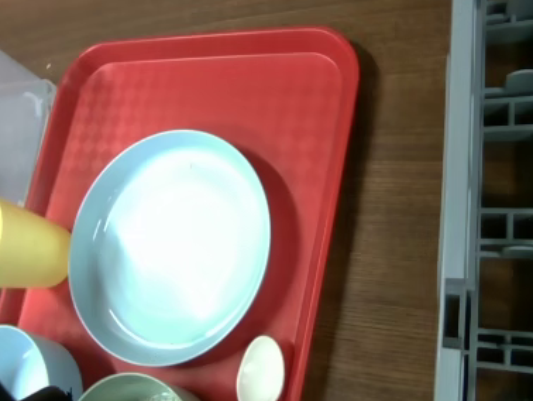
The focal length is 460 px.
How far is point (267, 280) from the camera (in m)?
0.333
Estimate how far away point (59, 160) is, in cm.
44.1
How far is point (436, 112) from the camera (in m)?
0.314
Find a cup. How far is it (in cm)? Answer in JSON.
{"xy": [2, 249], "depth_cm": 33.4}
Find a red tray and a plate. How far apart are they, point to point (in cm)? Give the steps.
Red tray: pixel (255, 86), depth ≈ 37.3 cm
Plate: pixel (171, 232), depth ≈ 37.2 cm
Offset in the image plane ≈ 13.7 cm
Depth offset = 37.3 - 37.2 = 0.1 cm
Distance = √(offset in the image plane² + depth offset²) = √(13.7² + 0.1²) = 13.7 cm
